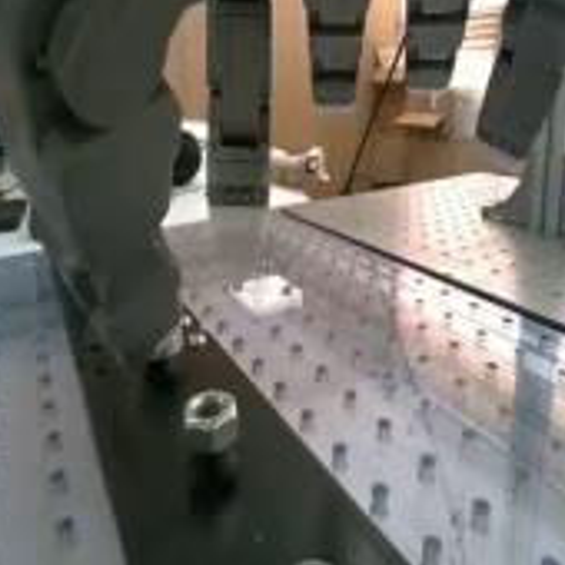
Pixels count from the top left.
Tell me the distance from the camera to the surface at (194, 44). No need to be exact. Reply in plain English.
About 102 inches from the camera.

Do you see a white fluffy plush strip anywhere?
No

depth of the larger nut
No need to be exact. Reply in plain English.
7 inches or so.

